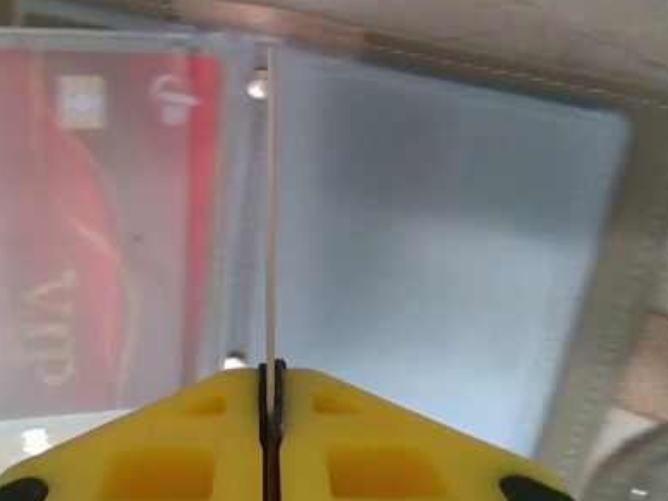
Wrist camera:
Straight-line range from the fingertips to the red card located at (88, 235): 6.3 cm.
